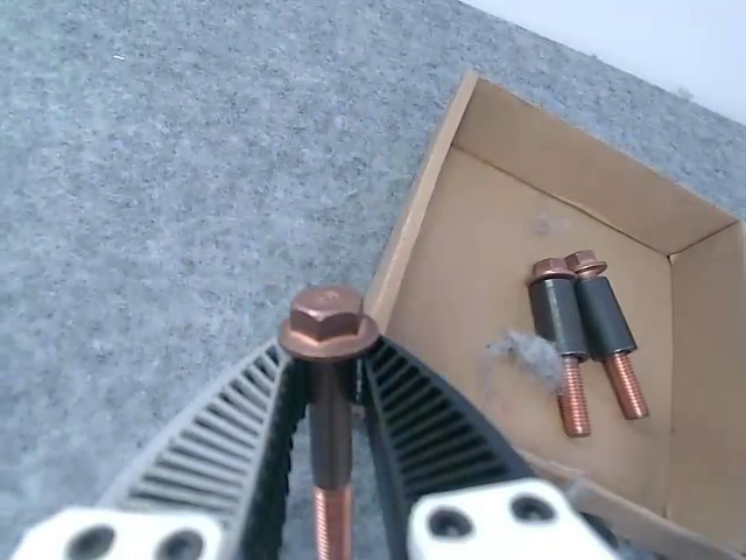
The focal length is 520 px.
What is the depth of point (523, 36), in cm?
33.9
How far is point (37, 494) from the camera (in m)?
0.146
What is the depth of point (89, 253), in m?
0.185
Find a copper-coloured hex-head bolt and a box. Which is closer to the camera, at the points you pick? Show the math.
Copper-coloured hex-head bolt: pixel (614, 341), depth ≈ 21.3 cm
Box: pixel (514, 189), depth ≈ 25.8 cm
Comparison: 21.3 < 25.8
Closer: copper-coloured hex-head bolt
